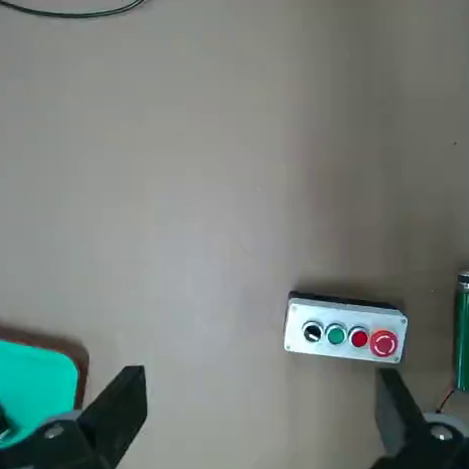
Input: Check whether the grey control box at pixel (345, 337) sits less than 17 cm away from the jaw tips. Return JSON.
Output: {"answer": false}
